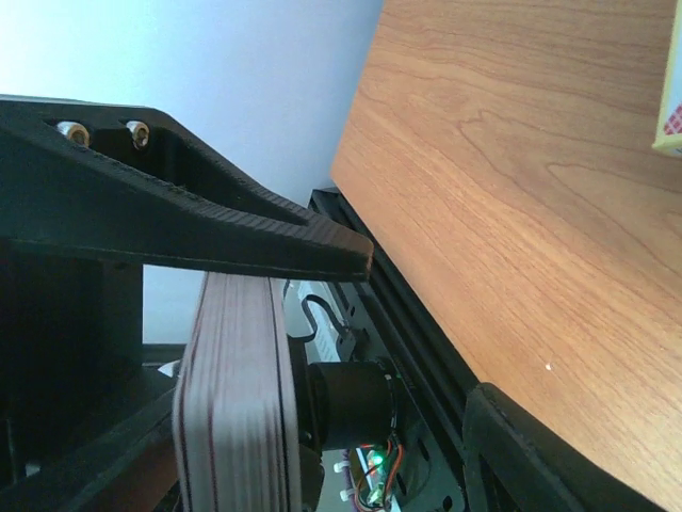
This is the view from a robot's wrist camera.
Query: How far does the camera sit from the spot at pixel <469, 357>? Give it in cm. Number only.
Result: 25.4
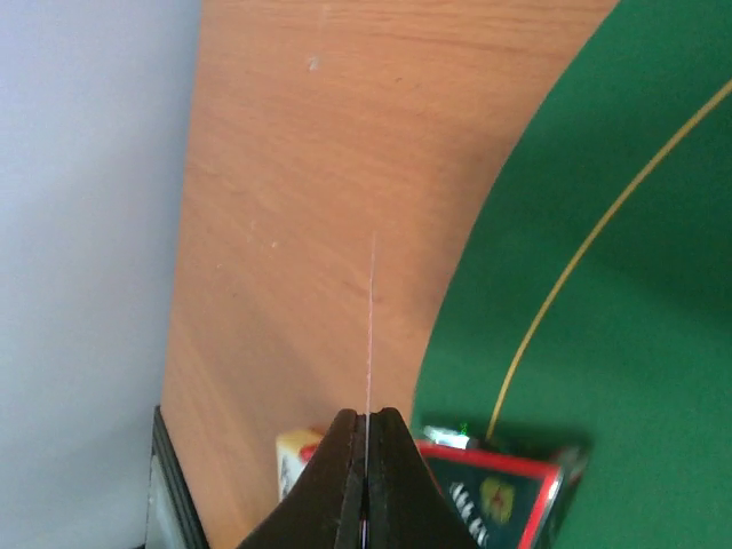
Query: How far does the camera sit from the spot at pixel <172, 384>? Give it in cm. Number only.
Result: 50.3
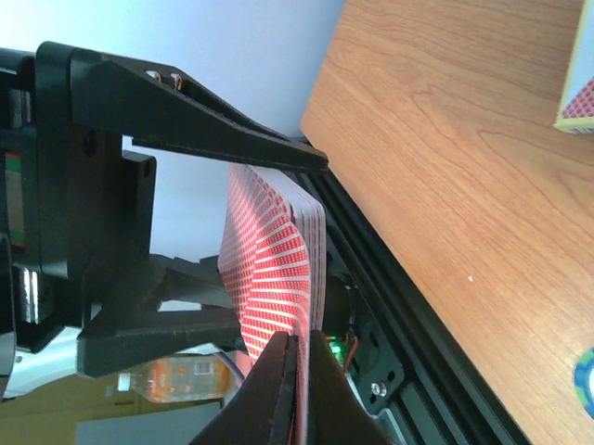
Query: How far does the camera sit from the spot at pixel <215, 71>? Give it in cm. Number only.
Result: 48.5
